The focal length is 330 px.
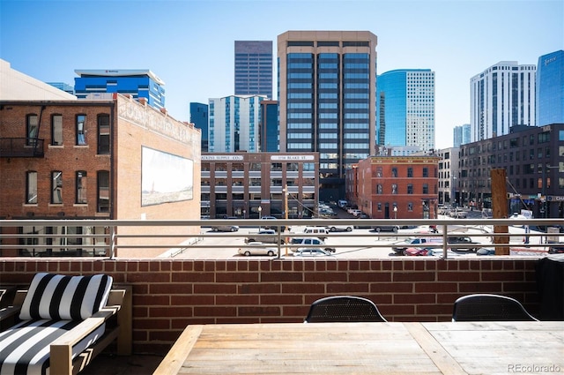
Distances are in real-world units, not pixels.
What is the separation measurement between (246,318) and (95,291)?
1741 millimetres

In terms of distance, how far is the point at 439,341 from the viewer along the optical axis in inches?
86.2

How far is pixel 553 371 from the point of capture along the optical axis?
186cm

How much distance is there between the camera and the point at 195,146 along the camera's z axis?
37.1 m

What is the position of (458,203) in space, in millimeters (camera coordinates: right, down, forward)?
(41403, 3717, 78375)

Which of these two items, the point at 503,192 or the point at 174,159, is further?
the point at 174,159

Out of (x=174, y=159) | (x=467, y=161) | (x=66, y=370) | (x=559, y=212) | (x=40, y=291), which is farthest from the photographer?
(x=467, y=161)

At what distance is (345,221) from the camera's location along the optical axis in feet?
13.1

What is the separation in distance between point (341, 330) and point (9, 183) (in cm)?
2813

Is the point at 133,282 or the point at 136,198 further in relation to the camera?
the point at 136,198

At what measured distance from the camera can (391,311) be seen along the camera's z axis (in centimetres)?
414

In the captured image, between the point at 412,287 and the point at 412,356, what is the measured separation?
232cm

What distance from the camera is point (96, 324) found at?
11.0 ft

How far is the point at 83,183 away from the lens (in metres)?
22.8

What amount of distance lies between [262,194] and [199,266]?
5178cm

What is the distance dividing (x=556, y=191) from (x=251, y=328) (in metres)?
66.0

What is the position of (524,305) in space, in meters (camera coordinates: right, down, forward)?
(3.08, 1.50, 4.25)

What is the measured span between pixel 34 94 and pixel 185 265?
36.1 meters

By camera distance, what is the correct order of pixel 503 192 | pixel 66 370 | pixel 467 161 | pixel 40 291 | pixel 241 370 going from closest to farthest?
pixel 241 370 → pixel 66 370 → pixel 40 291 → pixel 503 192 → pixel 467 161

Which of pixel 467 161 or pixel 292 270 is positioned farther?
pixel 467 161

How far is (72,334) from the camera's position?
307 cm

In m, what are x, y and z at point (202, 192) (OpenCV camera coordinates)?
(-13.38, 0.89, 56.12)

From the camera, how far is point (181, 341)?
7.11ft
